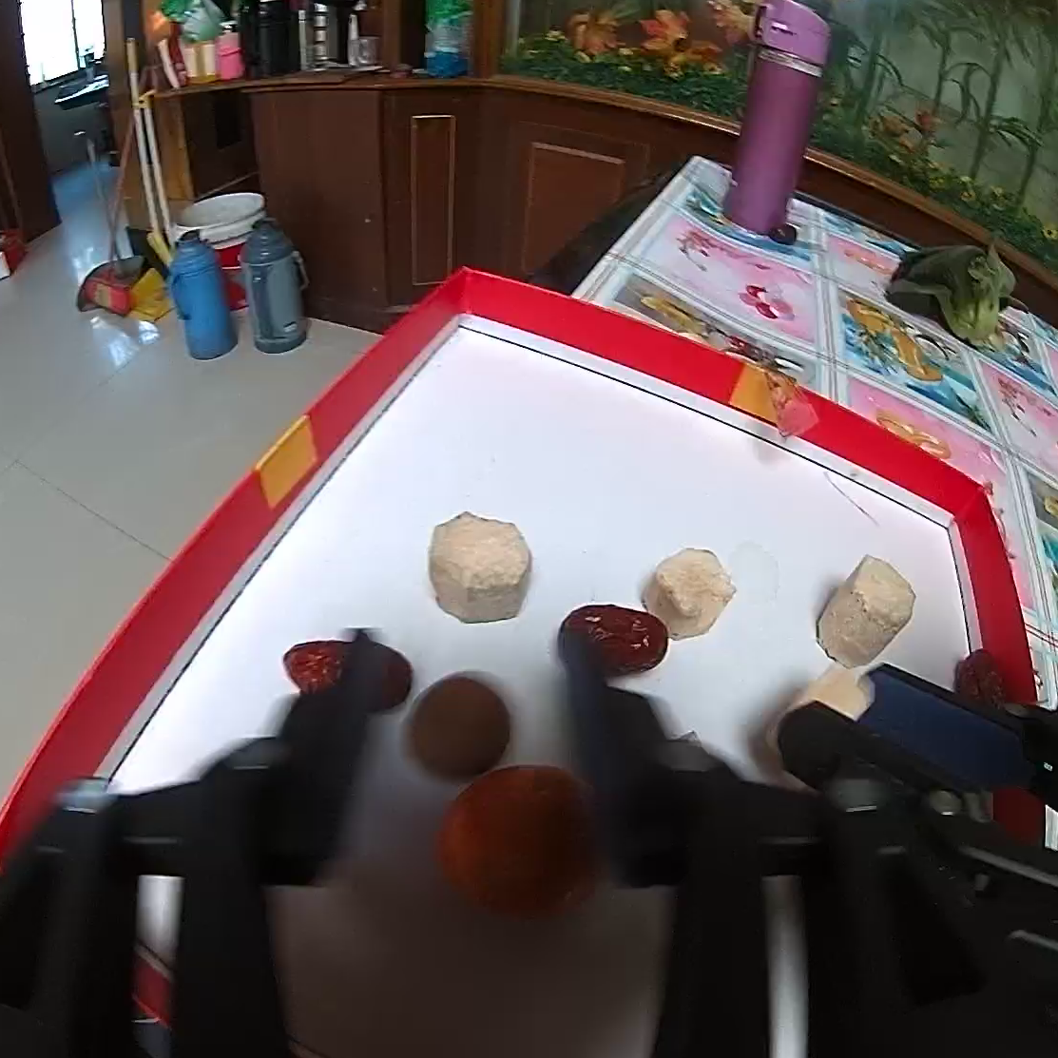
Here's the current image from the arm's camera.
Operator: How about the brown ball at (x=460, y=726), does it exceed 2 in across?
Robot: no
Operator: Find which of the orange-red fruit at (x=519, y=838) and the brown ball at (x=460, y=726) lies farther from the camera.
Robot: The brown ball is deeper.
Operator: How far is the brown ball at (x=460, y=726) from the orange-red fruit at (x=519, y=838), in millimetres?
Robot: approx 39 mm
